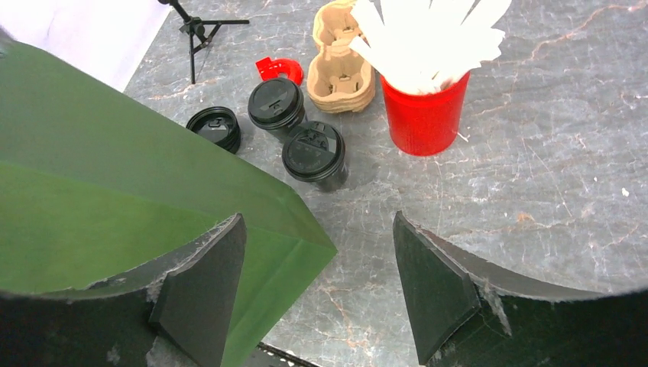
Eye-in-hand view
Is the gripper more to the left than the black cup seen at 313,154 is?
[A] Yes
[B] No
B
